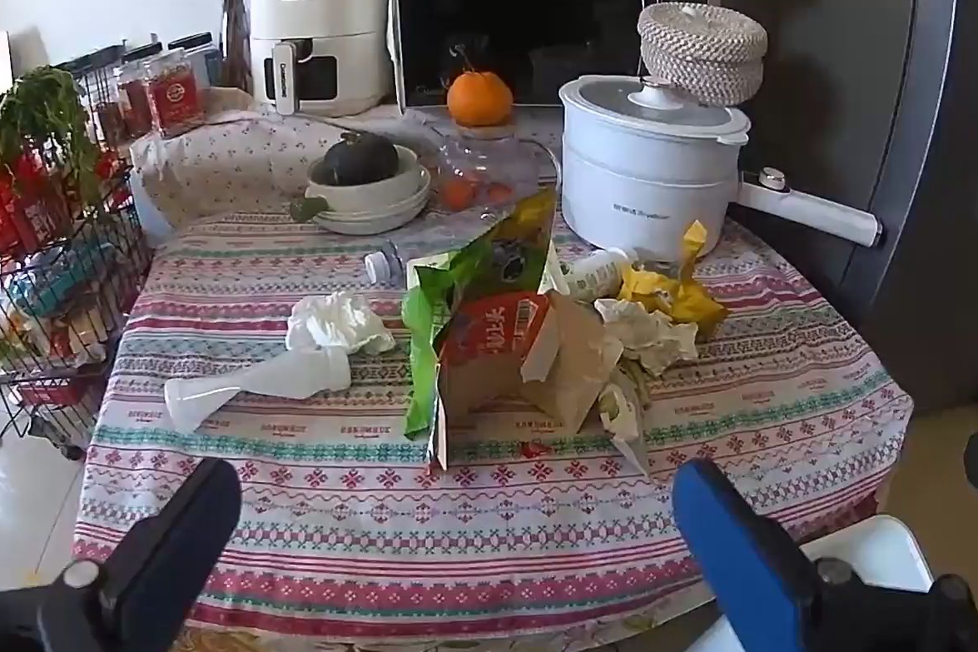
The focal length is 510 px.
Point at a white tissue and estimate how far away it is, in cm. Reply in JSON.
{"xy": [340, 318], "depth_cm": 46.1}
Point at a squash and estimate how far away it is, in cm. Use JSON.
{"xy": [478, 100], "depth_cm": 57.4}
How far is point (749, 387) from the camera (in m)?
0.42
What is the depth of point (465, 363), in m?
0.36
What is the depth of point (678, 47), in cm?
47.7
